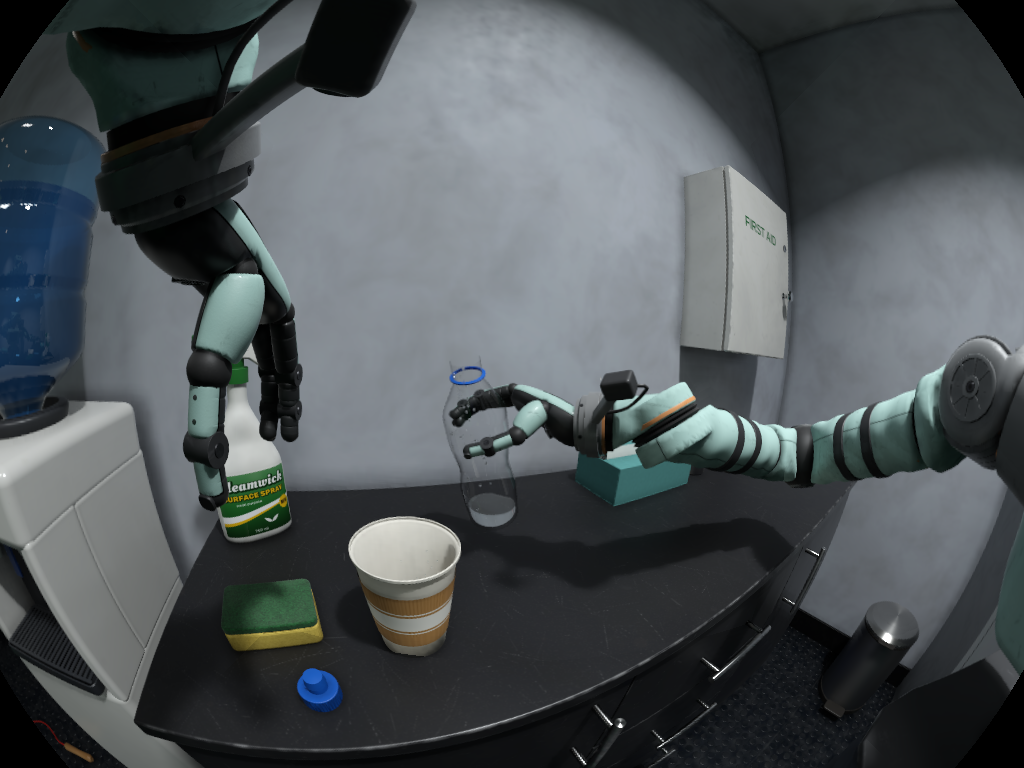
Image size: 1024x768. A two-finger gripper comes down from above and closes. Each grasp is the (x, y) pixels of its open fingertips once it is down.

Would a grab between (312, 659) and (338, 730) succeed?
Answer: Yes

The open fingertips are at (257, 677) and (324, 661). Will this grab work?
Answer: No

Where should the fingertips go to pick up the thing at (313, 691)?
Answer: [[290, 703], [351, 683]]

